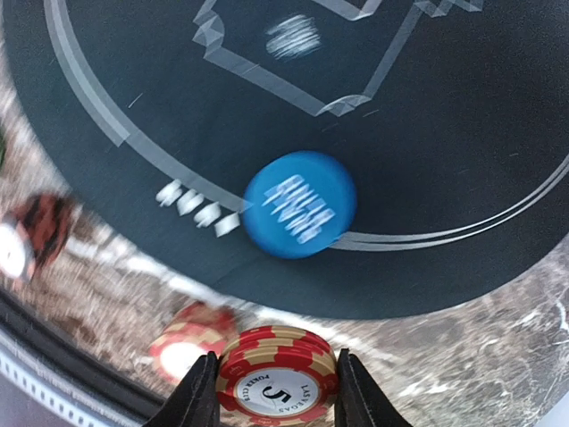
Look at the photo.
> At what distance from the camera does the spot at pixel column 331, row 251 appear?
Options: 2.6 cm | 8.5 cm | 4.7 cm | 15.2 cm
15.2 cm
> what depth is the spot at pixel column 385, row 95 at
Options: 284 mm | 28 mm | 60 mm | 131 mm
131 mm
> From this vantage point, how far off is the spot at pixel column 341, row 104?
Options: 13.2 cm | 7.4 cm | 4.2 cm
13.2 cm
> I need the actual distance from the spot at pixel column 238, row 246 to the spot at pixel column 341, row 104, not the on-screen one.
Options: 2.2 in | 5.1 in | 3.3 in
3.3 in
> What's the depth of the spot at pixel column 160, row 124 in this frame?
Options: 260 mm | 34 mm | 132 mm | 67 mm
132 mm
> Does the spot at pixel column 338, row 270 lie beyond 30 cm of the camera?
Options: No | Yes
No
